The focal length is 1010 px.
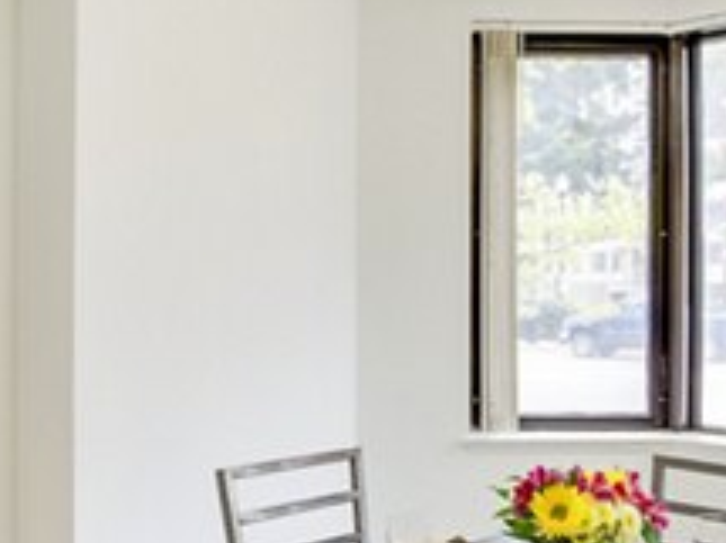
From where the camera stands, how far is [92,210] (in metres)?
3.15

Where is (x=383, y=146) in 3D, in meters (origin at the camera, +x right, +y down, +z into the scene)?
(0.09, -0.47, 3.86)

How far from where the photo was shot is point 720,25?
368 centimetres

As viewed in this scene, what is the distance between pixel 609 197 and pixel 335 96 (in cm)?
112

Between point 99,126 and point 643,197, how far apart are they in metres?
2.00

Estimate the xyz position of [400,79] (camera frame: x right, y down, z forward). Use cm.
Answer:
(15, -73, 385)

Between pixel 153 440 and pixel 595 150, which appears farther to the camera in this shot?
pixel 595 150

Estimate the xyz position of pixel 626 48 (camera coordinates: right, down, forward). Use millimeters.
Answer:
(1026, -862, 3853)

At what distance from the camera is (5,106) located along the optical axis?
344cm

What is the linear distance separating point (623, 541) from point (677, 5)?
8.72 ft

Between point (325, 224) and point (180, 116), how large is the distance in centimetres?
70

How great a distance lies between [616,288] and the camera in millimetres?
3852

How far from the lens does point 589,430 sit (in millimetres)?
3797

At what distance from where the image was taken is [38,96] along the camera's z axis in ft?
10.9

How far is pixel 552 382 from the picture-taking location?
388 cm

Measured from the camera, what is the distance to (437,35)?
383cm

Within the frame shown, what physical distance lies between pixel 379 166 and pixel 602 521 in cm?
235

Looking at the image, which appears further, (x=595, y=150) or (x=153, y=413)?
(x=595, y=150)

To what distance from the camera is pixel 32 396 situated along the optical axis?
3369 mm

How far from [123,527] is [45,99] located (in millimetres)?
1359
